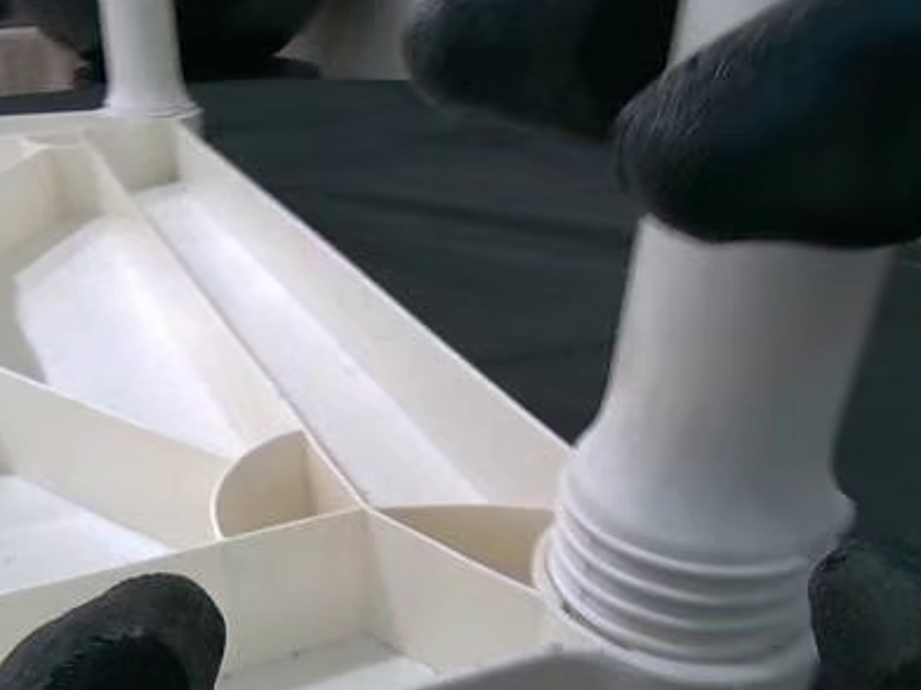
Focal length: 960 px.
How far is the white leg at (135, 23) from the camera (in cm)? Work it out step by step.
Actual span ≈ 3.8 cm
Edge pixels: (102, 26), (173, 21)
Span in the image = √((173 − 102)² + (26 − 21)²) = 71 px
Distance = focal length × actual span / span in the image = 960 × 3.8 / 71 = 51.4 cm
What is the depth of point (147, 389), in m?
0.309
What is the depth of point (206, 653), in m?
0.094
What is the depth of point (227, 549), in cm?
19.3
